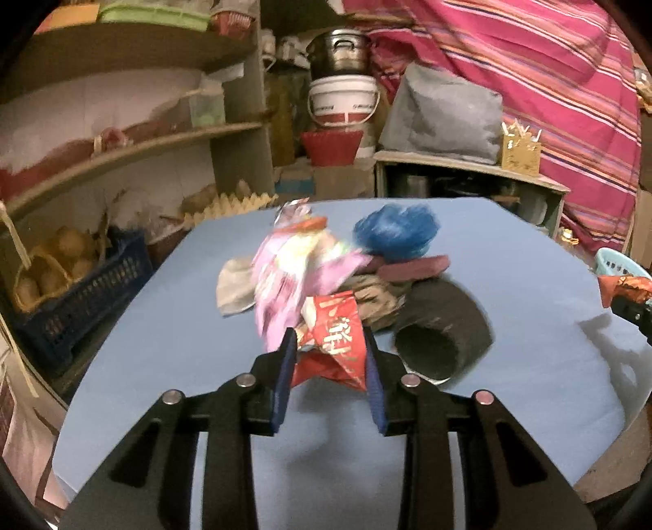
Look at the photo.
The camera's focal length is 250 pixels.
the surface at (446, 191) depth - 849 mm
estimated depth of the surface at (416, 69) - 714 mm
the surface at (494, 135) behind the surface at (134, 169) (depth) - 133 mm
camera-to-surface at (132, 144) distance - 328 mm
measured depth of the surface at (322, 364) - 130 mm
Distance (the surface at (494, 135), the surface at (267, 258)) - 941 mm
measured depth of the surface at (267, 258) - 185 mm
